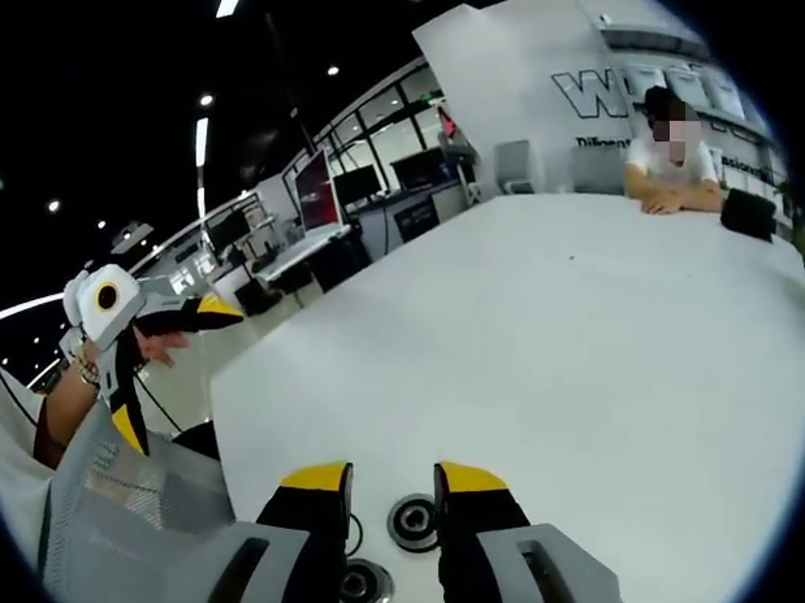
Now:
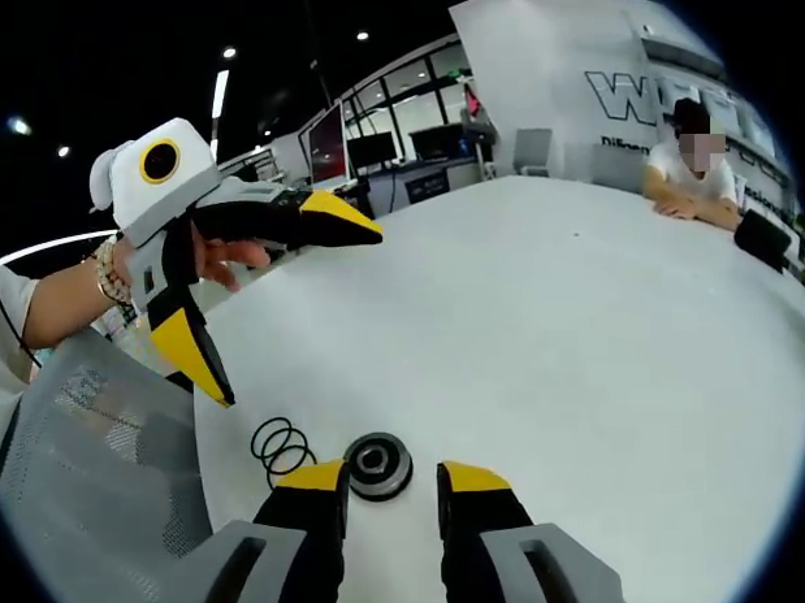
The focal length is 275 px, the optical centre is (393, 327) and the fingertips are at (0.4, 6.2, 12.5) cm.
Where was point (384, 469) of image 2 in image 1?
[426, 527]
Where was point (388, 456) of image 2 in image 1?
[428, 515]
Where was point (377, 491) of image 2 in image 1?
[419, 546]
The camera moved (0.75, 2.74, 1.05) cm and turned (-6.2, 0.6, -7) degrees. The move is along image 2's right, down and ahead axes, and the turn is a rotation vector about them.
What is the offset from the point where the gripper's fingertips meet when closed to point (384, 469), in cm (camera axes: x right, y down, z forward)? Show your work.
In image 1: (426, 527)
Lens distortion: too large to triangulate
Depth by eye ≈ 14.1 cm
Right of the camera ≈ -0.5 cm
Down from the camera ≈ 8.1 cm
From the fingertips = (right, down, depth) − fingertips = (-0.5, 8.1, 14.1) − (0.4, 6.2, 12.5) = (-0.9, 1.9, 1.6) cm
Is that point where the fingertips would close? no
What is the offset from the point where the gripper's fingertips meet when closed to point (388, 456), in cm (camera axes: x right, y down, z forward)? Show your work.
In image 1: (428, 515)
Lens distortion: too large to triangulate
Depth by eye ≈ 14.7 cm
Right of the camera ≈ -0.3 cm
Down from the camera ≈ 7.5 cm
From the fingertips = (right, down, depth) − fingertips = (-0.3, 7.5, 14.7) − (0.4, 6.2, 12.5) = (-0.7, 1.3, 2.2) cm
Is that point where the fingertips would close? no
